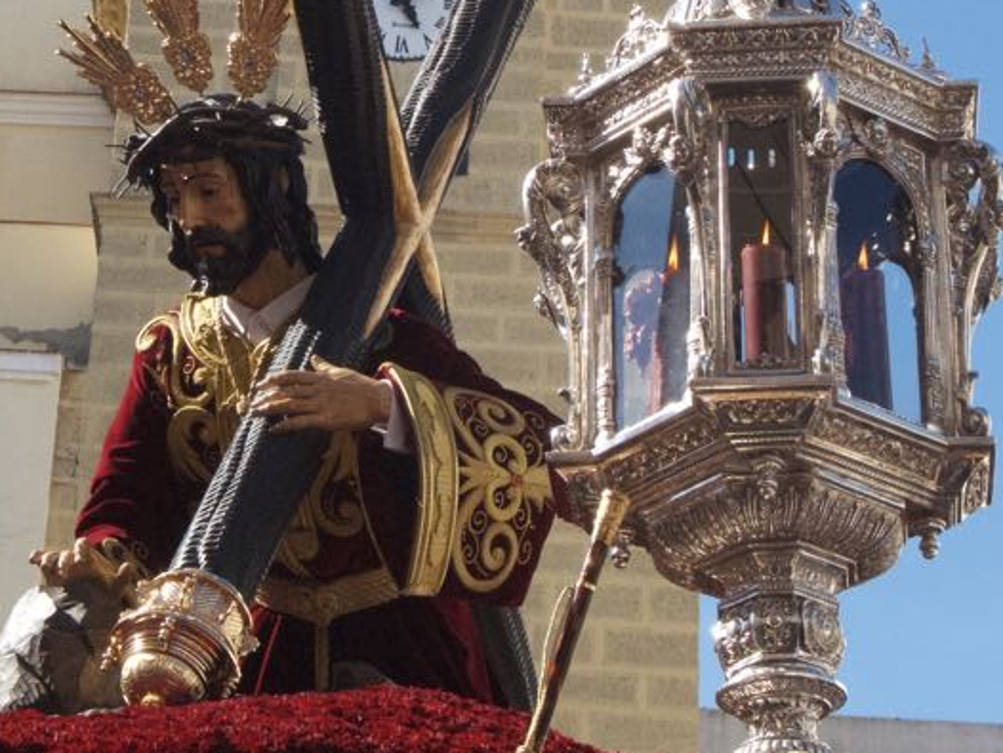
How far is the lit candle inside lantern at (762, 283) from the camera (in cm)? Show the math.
Opposite edges: (764, 220), (767, 362)
True span ~ 22.7 cm
Span in the image = sqrt((767 - 764)**2 + (362 - 220)**2) = 142 px
Focal length ~ 3460 px
Depth = focal length * true span / span in the image = 3460 * 22.7 / 142 = 553.1 cm
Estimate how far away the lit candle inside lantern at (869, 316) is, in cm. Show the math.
Opposite edges: (863, 242), (872, 404)
True span ~ 26.0 cm
Span in the image = sqrt((872 - 863)**2 + (404 - 242)**2) = 162 px
Depth = focal length * true span / span in the image = 3460 * 26.0 / 162 = 555.3 cm
